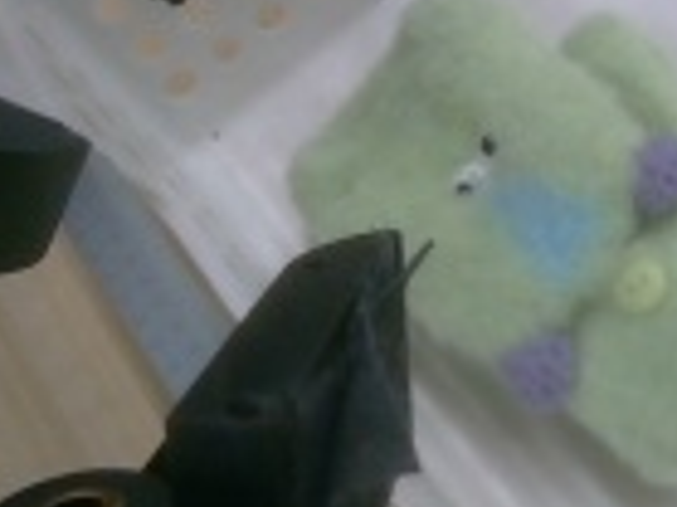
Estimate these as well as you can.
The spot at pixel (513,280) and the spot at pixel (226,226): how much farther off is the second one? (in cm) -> 8.4 centimeters
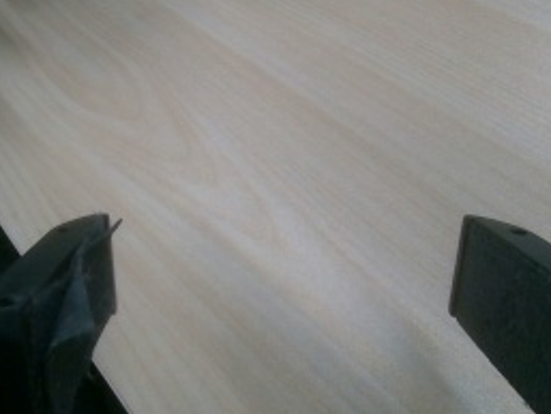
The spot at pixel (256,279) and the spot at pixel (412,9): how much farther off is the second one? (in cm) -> 5.5 centimeters
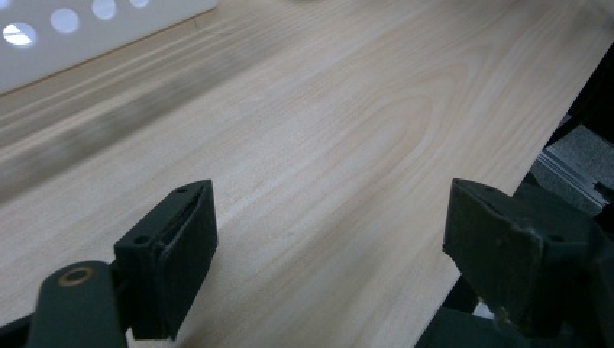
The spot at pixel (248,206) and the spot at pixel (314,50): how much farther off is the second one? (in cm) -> 4.9 centimeters
